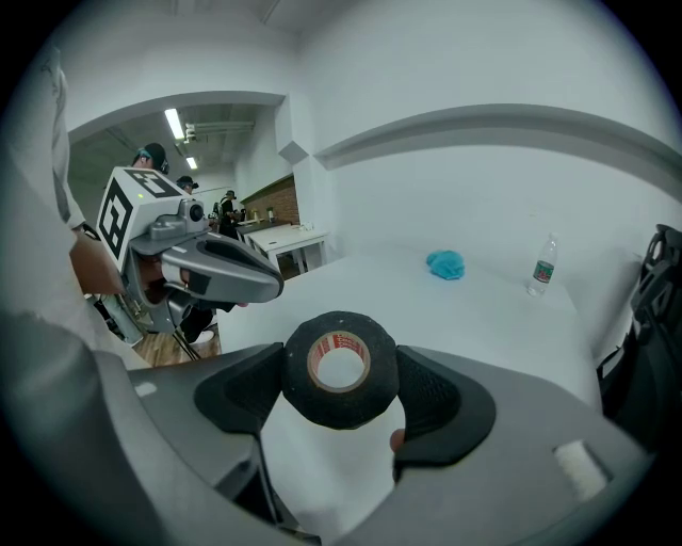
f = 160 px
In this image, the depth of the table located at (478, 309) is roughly 0.37 m.
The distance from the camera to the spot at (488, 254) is 0.67 m.
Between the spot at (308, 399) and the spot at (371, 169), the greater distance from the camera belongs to the spot at (371, 169).
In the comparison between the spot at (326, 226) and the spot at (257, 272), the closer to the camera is the spot at (257, 272).
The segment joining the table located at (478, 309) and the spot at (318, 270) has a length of 0.61 m.
